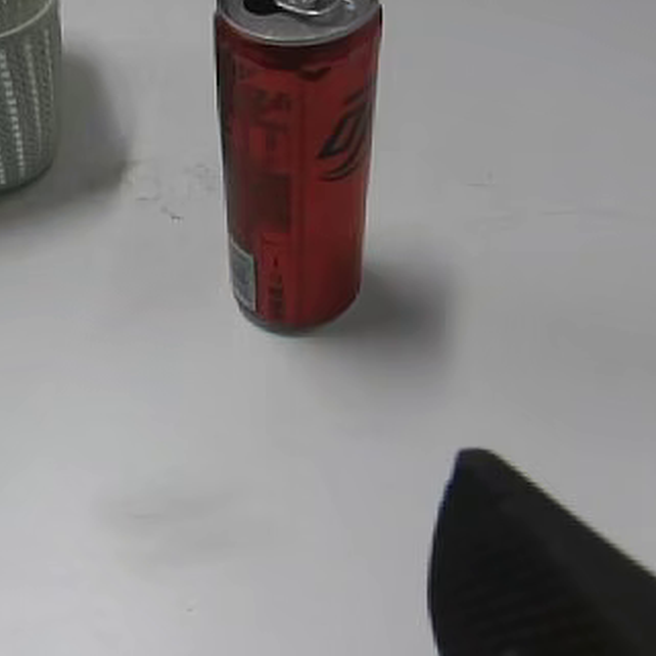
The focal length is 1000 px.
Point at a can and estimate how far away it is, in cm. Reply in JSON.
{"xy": [299, 15], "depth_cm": 30.6}
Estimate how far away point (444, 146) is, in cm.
46.9
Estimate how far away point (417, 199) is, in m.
0.45
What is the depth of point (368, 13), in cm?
30.4
